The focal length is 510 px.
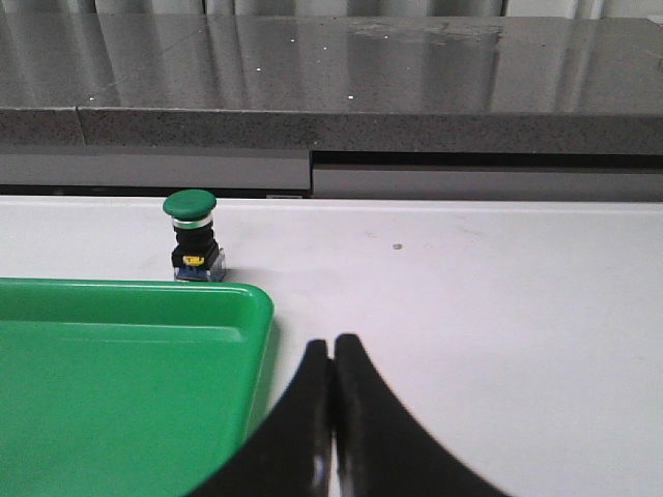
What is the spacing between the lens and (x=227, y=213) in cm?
51.9

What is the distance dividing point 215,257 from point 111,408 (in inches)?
5.28

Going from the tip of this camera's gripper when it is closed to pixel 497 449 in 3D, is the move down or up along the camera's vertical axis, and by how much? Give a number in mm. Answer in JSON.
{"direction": "down", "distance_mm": 87}

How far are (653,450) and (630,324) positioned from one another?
114 millimetres

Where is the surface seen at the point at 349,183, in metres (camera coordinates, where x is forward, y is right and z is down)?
(0.546, 0.023, -0.057)

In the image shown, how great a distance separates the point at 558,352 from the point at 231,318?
0.229 meters

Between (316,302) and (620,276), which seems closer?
(316,302)

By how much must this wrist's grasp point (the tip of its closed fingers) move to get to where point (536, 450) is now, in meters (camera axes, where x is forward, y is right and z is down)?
(0.169, 0.112, 0.087)

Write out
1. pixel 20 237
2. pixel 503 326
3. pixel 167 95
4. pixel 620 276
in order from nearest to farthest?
pixel 503 326 → pixel 620 276 → pixel 20 237 → pixel 167 95

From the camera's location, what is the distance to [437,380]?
1.078 feet

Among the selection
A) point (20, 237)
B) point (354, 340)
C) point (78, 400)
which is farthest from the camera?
point (20, 237)

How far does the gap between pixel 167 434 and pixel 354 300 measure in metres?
0.166

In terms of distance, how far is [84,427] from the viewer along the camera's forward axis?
0.296 metres

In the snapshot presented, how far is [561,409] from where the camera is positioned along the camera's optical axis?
31.0 cm

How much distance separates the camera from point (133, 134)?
0.506 metres

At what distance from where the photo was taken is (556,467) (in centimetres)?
27.6

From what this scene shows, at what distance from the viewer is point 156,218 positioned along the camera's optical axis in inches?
20.04

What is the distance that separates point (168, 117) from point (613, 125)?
424 millimetres

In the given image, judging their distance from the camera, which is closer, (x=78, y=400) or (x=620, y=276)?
(x=78, y=400)

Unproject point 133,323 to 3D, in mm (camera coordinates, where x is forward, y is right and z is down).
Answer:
(372, -142, 63)

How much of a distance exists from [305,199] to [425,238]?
0.141 m

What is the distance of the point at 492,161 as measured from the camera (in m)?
0.535

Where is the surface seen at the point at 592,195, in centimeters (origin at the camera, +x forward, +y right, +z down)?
(54.4, 27.9, -4.4)

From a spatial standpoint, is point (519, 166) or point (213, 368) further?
point (519, 166)

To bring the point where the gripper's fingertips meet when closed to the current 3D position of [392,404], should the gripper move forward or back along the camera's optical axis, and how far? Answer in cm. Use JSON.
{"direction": "back", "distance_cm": 3.3}

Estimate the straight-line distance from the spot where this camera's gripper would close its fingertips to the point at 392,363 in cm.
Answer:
23.4

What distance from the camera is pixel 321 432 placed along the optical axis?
76 millimetres
